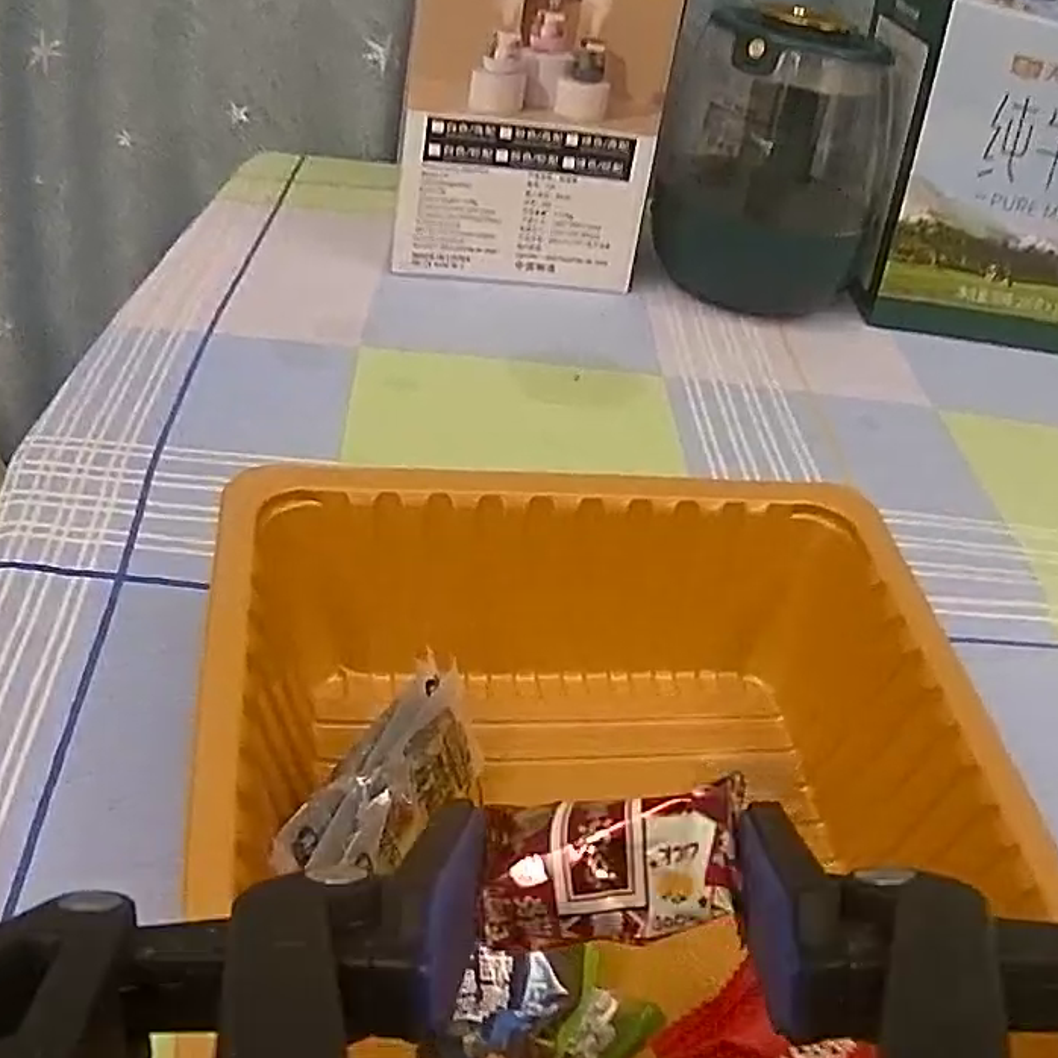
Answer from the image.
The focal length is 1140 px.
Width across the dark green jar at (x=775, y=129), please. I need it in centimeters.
12.3 centimeters
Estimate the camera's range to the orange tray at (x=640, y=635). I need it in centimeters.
38.7 centimeters
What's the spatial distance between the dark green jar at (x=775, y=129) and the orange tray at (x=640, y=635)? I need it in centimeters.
31.5 centimeters
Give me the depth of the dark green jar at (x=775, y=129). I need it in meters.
0.563 meters
